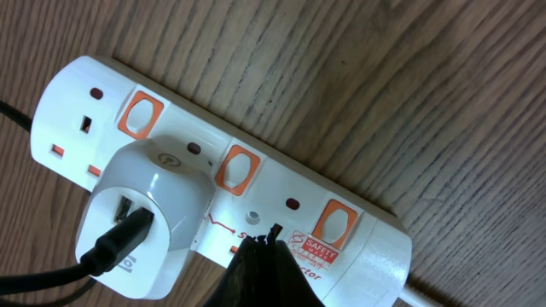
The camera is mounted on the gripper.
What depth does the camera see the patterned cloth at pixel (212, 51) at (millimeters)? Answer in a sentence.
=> This photo doesn't show any patterned cloth.
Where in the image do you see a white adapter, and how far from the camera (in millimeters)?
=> (165, 228), 105 millimetres
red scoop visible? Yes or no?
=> no
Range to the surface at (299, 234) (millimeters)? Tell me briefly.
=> 135 millimetres.
